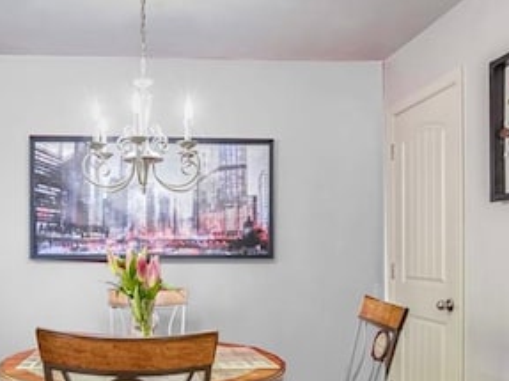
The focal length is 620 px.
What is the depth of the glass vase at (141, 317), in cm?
246.5
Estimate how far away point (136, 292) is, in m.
2.416
